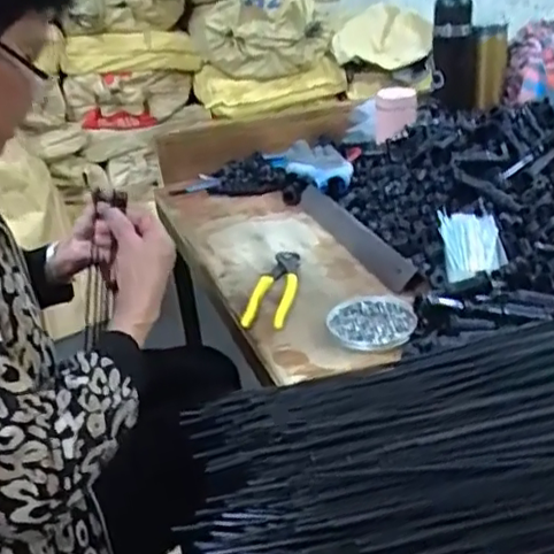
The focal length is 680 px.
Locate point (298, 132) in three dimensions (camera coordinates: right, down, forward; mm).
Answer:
(36, -242, 1156)

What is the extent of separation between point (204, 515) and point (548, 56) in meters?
1.01

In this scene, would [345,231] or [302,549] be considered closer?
[302,549]

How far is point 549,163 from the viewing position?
0.82 meters

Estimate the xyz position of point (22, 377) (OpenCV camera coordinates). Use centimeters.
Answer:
(-21.2, 8.4, 56.5)

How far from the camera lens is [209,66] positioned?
216.4cm

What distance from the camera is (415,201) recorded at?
0.89 metres

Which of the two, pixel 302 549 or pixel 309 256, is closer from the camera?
pixel 302 549

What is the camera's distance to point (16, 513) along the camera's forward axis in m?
0.54

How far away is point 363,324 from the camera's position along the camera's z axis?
691 millimetres

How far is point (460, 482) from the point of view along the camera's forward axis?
42.8 cm

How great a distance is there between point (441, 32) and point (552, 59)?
0.657 ft

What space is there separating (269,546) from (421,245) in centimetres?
45.8

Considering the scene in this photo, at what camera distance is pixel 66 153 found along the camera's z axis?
217.5cm

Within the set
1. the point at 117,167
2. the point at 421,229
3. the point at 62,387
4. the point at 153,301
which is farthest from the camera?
the point at 117,167

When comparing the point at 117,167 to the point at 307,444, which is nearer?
the point at 307,444

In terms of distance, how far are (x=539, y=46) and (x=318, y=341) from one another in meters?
0.78

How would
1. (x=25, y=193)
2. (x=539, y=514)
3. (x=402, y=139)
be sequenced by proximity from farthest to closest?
(x=25, y=193), (x=402, y=139), (x=539, y=514)

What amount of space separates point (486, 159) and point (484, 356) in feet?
1.29

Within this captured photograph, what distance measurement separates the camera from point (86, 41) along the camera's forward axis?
2.10 metres

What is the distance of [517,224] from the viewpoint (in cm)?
77.9

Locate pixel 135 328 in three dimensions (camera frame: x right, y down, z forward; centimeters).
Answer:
(-14.6, 5.3, 69.8)

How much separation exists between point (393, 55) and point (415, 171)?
53.47 inches
